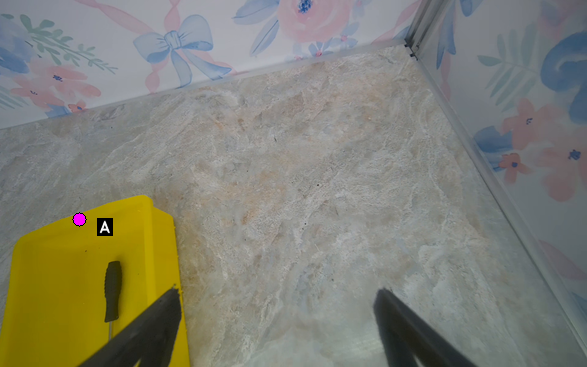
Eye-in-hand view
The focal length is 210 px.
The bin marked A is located 12.5 inches from the end effector's fingertips.
